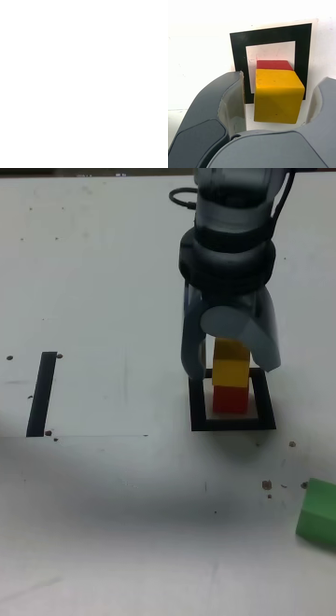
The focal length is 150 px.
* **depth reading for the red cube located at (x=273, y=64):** 177 mm
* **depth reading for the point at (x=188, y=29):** 177 mm
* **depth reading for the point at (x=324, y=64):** 197 mm
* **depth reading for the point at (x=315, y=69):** 200 mm
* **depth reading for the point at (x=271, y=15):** 170 mm
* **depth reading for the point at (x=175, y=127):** 253 mm
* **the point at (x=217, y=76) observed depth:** 205 mm
